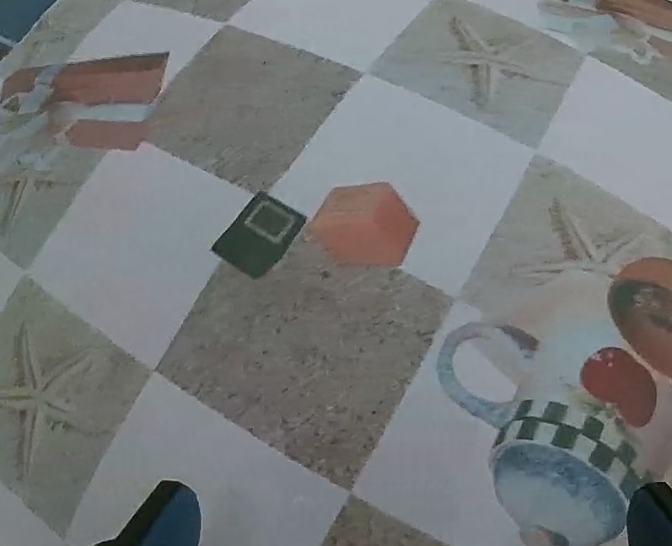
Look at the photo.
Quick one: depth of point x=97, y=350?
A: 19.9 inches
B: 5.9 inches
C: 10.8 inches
B
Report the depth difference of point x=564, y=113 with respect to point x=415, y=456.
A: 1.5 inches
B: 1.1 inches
A
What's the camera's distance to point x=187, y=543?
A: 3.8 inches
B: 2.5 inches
A
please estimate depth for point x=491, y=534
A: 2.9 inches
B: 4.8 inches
B
